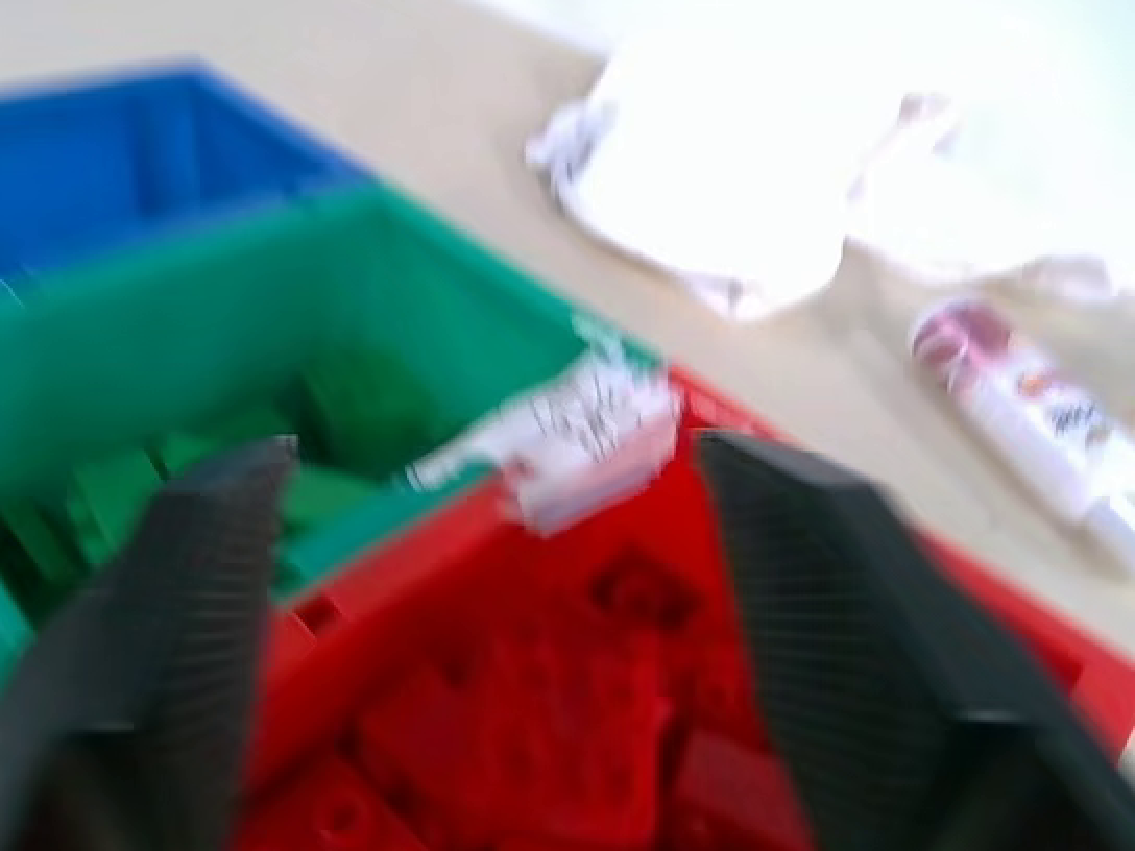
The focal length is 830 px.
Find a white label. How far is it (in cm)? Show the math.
Pixel: (583, 428)
Edges: (519, 399), (592, 513)
Span in pixels = sqrt((592 - 519)**2 + (513 - 399)**2) = 135 px
Real span ~ 3.3 cm
Depth = focal length * real span / span in pixels = 830 * 3.3 / 135 = 20.3 cm
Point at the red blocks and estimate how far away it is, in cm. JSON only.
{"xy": [572, 733], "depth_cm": 17.7}
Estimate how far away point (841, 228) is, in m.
0.450
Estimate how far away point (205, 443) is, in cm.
25.1
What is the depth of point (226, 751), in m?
0.073
